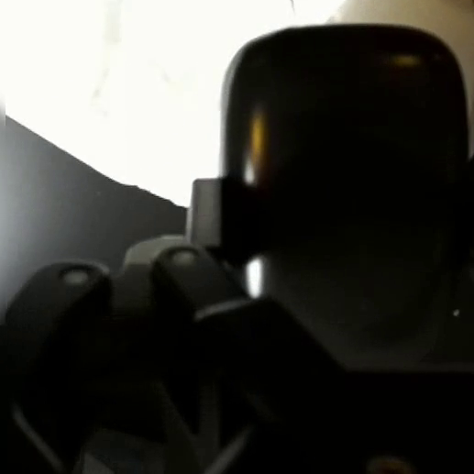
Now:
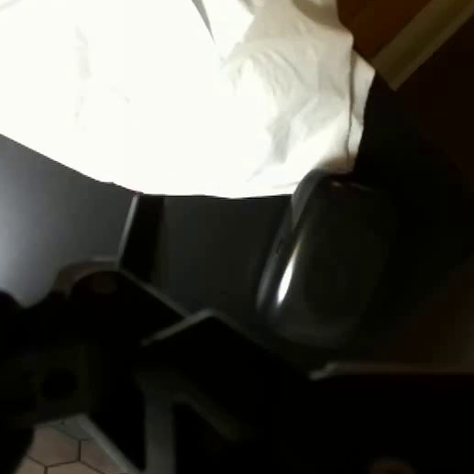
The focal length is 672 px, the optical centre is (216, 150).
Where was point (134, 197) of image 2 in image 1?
[163, 206]
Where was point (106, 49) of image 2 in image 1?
[148, 9]
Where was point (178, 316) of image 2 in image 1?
on the gripper
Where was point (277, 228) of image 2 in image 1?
hidden
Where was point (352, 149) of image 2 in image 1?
hidden
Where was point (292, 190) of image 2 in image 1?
hidden
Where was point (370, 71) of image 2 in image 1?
out of view
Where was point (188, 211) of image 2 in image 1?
hidden
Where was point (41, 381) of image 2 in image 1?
on the gripper
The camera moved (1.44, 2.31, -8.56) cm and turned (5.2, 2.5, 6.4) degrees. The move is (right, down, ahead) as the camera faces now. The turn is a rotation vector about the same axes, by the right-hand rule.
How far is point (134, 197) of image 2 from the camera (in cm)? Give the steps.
In image 1: (163, 206)
Lens distortion: small
Without the rotation = (163, 206) rotated by (-5.2, -2.5, -6.4) degrees = (143, 276)
Parallax in y = 276 - 197 = 79 px
Pixels from centre = 276 - 150 = 126 px
Depth = (focal length * move down - pixels from centre * move ahead) / parallax = (672 * 2.31 - 126 * (-8.56)) / 79 = (1552.32 - (-1078.56)) / 79 = 2630.88 / 79 = 33.3 cm
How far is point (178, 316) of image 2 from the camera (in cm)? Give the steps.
In image 1: it moves with the camera, so can't triangulate
Depth by eye ≈ 10.7 cm
